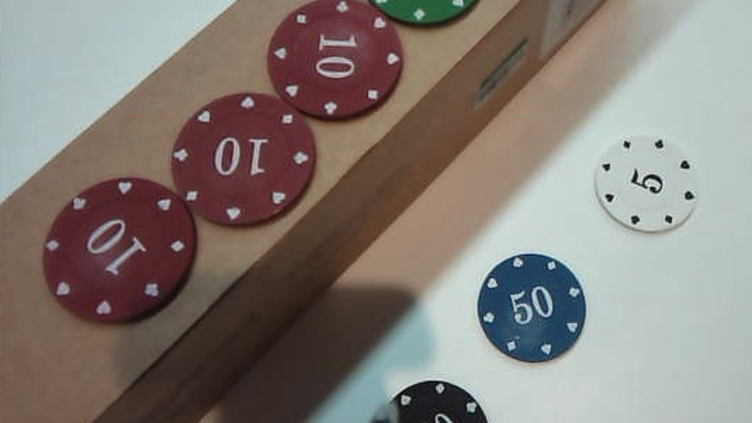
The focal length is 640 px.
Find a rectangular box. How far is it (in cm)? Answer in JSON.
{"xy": [96, 401], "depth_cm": 15.7}
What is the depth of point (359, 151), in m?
0.177
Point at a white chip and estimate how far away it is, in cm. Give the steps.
Position in the image: (645, 180)
Edges: (596, 184), (696, 184)
Span in the image = 696 − 596 = 100 px
Physical span ≈ 3.8 cm
Depth = focal length × physical span ÷ span in the image = 640 × 3.8 ÷ 100 = 24.3 cm
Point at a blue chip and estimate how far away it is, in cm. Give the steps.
Position in the image: (530, 297)
Edges: (478, 308), (585, 308)
Span in the image = 585 − 478 = 107 px
Physical span ≈ 3.8 cm
Depth = focal length × physical span ÷ span in the image = 640 × 3.8 ÷ 107 = 22.7 cm
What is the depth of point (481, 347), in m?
0.226
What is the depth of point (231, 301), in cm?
17.2
